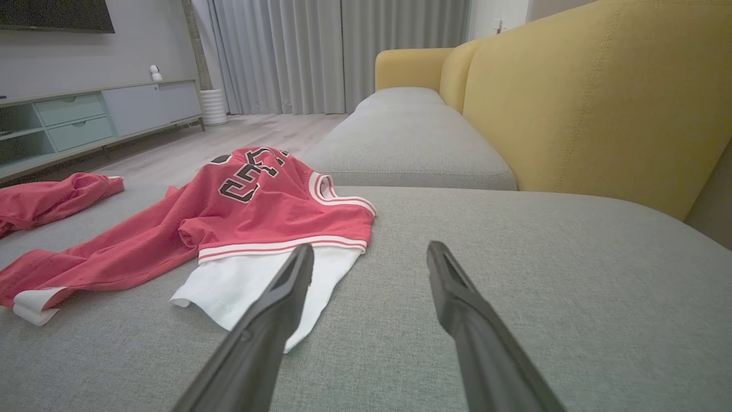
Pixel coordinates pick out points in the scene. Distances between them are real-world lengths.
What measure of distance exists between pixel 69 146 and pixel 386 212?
2.362m

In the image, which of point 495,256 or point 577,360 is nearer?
point 577,360

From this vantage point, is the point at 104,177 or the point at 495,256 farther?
the point at 104,177

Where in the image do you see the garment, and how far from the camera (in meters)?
[246, 211], 0.320 meters

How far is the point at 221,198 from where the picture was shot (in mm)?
325

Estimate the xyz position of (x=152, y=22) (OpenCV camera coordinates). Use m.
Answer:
(-2.023, -1.951, 2.546)

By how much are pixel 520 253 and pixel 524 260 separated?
12mm

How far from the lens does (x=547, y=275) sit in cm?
25.7

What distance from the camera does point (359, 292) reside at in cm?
24.0

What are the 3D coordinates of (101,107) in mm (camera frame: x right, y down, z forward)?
(-1823, -829, 1859)

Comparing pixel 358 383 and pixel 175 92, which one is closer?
pixel 358 383

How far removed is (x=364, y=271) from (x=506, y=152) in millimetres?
681

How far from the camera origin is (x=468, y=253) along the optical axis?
0.283m

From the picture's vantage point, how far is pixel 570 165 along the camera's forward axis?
54.2 cm

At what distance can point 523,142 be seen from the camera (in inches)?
26.38

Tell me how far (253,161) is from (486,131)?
2.932 feet

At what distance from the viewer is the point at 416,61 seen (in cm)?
254.8

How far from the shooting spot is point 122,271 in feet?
0.828
